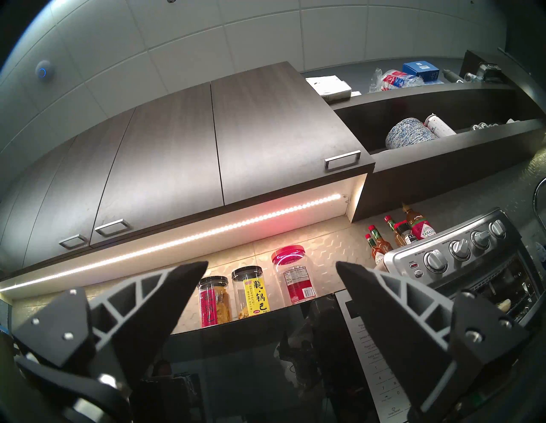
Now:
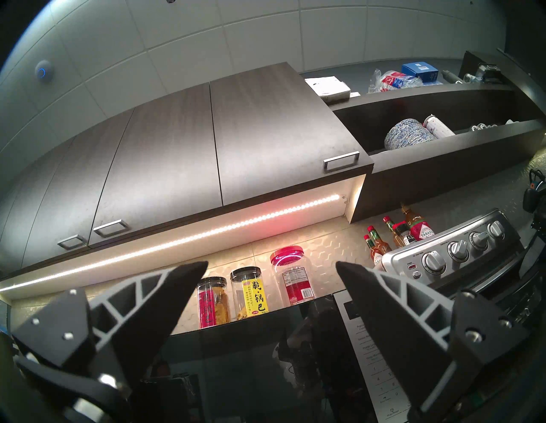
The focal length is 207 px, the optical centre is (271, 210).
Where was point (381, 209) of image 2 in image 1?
[383, 208]
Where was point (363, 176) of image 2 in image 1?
[365, 175]
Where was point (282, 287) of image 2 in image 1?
[283, 287]
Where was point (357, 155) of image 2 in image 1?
[358, 155]
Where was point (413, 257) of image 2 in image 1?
[414, 255]
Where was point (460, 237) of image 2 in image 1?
[462, 236]
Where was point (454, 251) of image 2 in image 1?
[455, 250]
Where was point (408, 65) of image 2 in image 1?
[409, 65]
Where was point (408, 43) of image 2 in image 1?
[409, 42]
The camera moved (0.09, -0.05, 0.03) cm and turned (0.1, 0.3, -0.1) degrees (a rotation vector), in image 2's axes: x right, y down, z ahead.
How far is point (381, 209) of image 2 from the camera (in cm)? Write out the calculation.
Same point in image 1: (383, 208)
Lens distortion: small
Without the rotation = (383, 208) rotated by (-0.1, -0.3, 0.1) degrees = (382, 209)
Parallax in x = 382 - 381 = 1 px, too small to triangulate
Estimated depth: about 82.9 cm
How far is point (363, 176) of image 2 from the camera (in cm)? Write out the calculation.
Same point in image 1: (365, 175)
Lens distortion: small
Without the rotation = (365, 175) rotated by (-0.1, -0.3, 0.1) degrees = (364, 176)
Parallax in x = 364 - 363 = 1 px, too small to triangulate
Estimated depth: about 63.2 cm
